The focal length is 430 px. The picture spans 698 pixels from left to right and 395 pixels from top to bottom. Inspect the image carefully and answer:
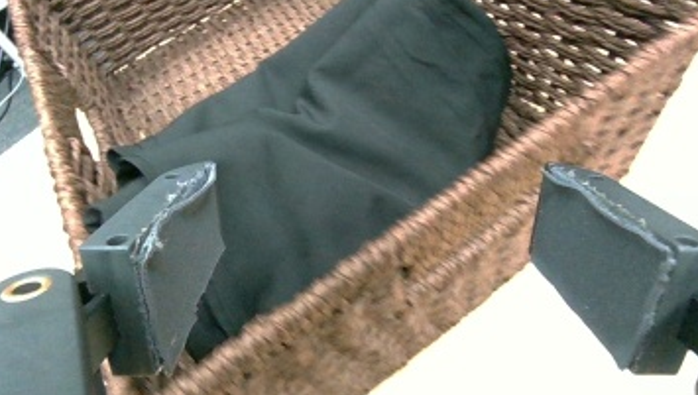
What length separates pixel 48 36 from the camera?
28.7cm

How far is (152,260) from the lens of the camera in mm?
72

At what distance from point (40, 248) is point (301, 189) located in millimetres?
239

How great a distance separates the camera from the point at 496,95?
0.255 meters

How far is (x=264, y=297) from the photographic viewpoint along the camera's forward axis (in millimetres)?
192

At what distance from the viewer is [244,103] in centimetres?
26.2

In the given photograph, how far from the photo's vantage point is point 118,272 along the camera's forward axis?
0.226 ft

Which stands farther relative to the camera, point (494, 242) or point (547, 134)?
point (494, 242)

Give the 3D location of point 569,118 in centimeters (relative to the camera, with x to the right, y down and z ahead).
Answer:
(7.7, -2.7, 14.8)

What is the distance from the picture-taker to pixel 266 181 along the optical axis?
200mm

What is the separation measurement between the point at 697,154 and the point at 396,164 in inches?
7.81

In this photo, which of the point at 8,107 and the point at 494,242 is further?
the point at 8,107

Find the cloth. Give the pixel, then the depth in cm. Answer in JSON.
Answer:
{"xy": [345, 140], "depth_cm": 22.9}

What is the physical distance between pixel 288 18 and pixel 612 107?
0.324 m

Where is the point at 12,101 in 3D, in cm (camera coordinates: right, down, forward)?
(-117.2, -33.6, 147.4)

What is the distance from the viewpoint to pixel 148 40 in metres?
0.404

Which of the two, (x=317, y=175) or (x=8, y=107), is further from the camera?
(x=8, y=107)

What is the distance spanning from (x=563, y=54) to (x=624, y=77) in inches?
4.05

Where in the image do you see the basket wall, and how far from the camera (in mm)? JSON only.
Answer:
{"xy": [404, 287], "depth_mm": 152}
